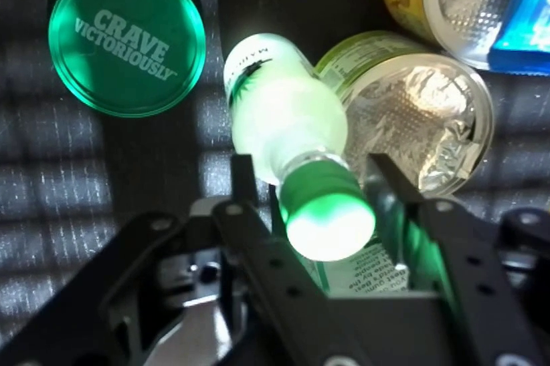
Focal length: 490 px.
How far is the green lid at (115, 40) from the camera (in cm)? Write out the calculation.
Physical span ≈ 8.7 cm
Endpoints: (49, 40), (205, 40)
Apparent span = 205 - 49 = 156 px
Distance from the camera = focal length × physical span / apparent span = 490 × 8.7 / 156 = 27.3 cm
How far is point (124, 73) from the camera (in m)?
0.28
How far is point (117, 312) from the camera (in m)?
0.09
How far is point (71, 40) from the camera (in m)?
0.28
